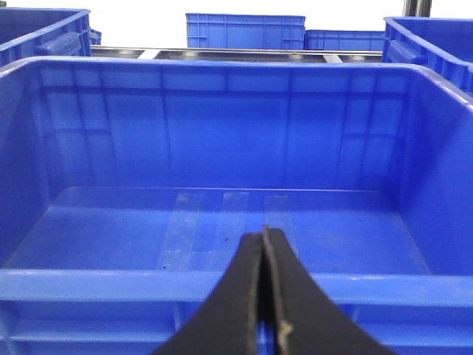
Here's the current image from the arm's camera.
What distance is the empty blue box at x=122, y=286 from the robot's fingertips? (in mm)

62 mm

